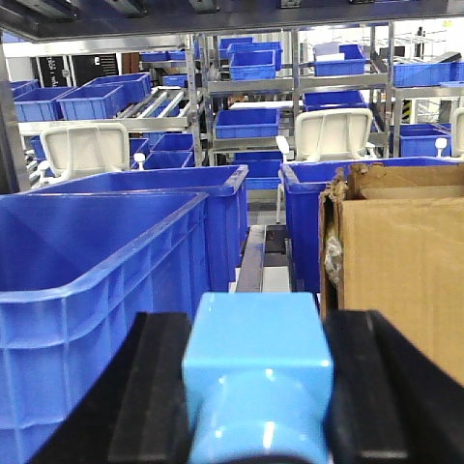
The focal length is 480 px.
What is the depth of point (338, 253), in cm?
36.4
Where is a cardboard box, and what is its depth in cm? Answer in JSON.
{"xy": [449, 248], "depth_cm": 34.6}
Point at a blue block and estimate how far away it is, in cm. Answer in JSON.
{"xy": [258, 362], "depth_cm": 9.1}
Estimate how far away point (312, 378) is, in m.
0.091
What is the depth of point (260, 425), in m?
0.082
